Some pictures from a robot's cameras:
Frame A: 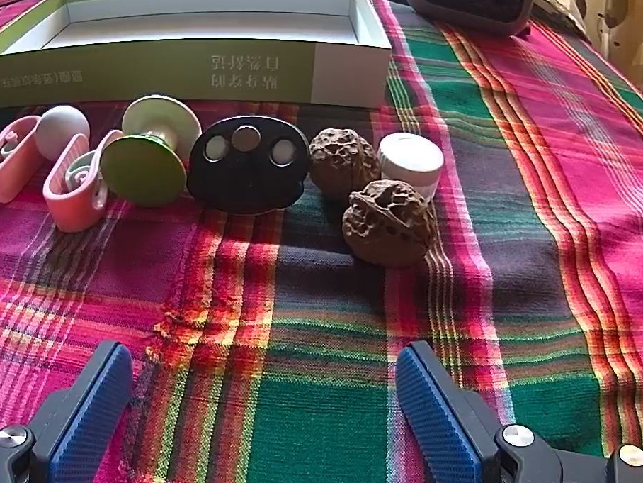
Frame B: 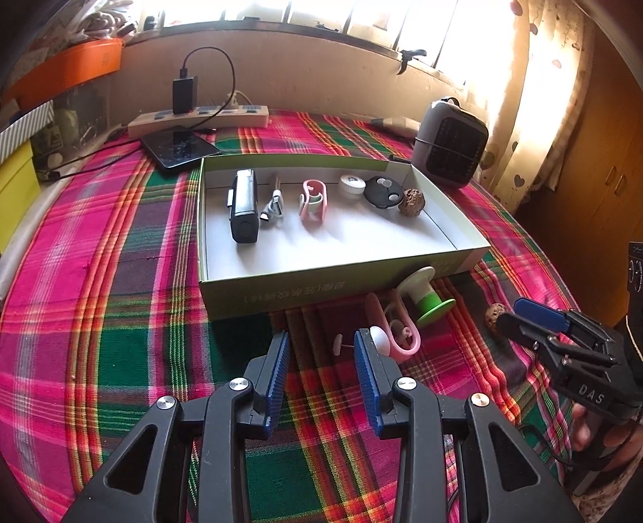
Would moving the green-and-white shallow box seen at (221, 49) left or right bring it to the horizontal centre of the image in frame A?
right
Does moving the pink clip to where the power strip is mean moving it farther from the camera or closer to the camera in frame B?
farther
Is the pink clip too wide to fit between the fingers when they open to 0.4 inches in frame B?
yes
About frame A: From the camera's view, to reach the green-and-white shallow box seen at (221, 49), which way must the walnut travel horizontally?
left
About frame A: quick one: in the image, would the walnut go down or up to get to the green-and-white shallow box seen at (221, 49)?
up
